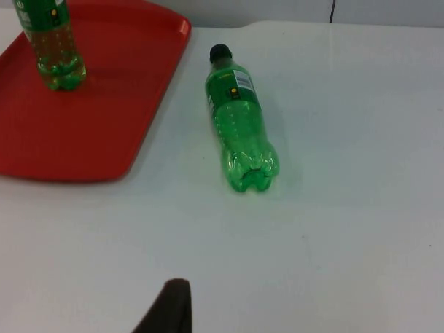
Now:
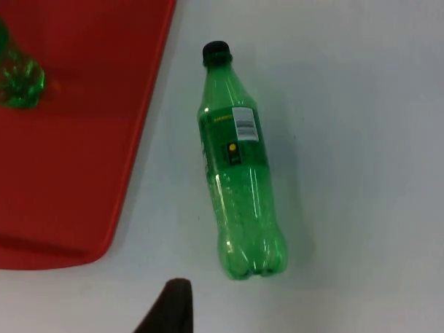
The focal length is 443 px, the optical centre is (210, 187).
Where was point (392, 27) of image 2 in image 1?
[349, 53]
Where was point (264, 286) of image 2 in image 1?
[259, 200]
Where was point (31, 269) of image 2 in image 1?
[55, 189]
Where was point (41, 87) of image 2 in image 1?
[83, 75]
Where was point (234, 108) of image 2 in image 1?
[235, 70]
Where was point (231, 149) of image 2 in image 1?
[233, 91]
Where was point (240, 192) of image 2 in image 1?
[240, 117]
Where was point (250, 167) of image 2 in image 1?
[247, 102]
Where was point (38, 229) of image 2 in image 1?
[65, 162]
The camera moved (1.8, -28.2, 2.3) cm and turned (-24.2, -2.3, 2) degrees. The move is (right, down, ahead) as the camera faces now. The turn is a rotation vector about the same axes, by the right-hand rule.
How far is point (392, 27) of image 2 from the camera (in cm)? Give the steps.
Match in image 1: (349, 53)
Lens distortion: small
Corrected for the turn = (349, 53) rotated by (24.2, 2.3, -2) degrees = (400, -211)
Disparity in y = -211 - 27 = -238 px
Pixels from centre = -211 - 187 = -398 px
Depth = (focal length × move down - pixels from centre × move ahead) / disparity = (443 × (-28.2) - (-398) × 2.3) / (-238) = (-12492.6 - (-915.4)) / (-238) = -11577.2 / (-238) = 48.6 cm
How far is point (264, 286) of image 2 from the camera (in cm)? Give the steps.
Match in image 1: (259, 200)
Lens distortion: small
Corrected for the turn = (259, 200) rotated by (24.2, 2.3, -2) degrees = (279, 1)
Disparity in y = 1 - 286 = -285 px
Pixels from centre = 1 - 187 = -186 px
Depth = (focal length × move down - pixels from centre × move ahead) / disparity = (443 × (-28.2) - (-186) × 2.3) / (-285) = (-12492.6 - (-427.8)) / (-285) = -12064.8 / (-285) = 42.3 cm
